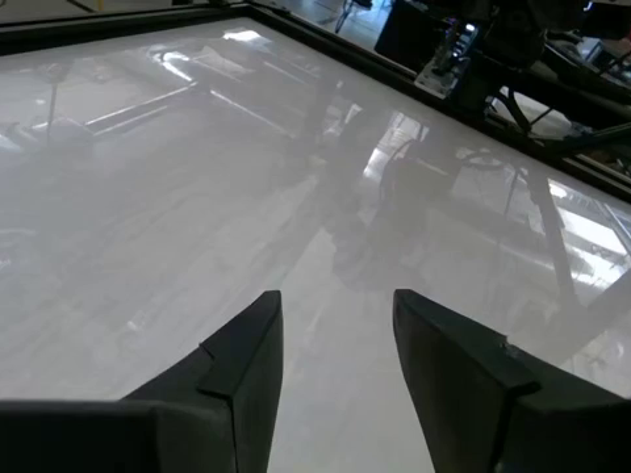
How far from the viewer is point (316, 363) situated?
21.0cm

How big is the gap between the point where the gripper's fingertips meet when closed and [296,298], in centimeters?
13.1

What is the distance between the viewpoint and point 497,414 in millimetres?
62

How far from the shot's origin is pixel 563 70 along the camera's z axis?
2.900 feet

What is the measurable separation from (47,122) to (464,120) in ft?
1.808

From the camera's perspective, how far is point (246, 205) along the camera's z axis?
289 mm

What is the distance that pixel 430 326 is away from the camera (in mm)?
84

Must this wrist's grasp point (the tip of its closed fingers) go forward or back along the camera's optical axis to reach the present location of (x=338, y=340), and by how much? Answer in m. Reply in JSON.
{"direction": "forward", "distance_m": 0.118}

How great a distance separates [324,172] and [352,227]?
0.072 meters

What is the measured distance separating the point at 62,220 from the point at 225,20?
0.499 metres

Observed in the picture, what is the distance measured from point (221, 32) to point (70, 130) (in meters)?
0.353

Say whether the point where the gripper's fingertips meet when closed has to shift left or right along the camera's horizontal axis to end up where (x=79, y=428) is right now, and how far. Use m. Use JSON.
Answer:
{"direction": "left", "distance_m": 0.025}

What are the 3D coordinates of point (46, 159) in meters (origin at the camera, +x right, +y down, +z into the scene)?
(-0.162, -0.046, 0.248)

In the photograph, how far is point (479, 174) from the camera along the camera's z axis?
50.5cm

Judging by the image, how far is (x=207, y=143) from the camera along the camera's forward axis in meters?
0.332

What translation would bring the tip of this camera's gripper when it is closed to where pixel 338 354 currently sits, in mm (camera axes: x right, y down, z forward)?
(7, 41, 111)

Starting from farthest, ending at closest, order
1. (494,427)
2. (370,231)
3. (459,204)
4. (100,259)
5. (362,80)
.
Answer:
(362,80)
(459,204)
(370,231)
(100,259)
(494,427)

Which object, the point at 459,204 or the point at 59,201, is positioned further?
the point at 459,204

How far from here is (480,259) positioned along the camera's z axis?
13.98 inches

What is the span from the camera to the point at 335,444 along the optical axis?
0.594 ft

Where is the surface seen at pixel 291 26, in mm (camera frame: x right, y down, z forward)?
(-39, -329, 666)

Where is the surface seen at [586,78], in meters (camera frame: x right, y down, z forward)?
(0.536, -0.314, 0.861)

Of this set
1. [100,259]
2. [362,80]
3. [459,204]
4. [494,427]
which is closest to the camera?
[494,427]

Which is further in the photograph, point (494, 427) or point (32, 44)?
point (32, 44)

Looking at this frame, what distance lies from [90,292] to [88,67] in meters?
0.254

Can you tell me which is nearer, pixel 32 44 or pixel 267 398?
pixel 267 398

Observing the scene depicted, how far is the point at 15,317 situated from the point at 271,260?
0.434 feet
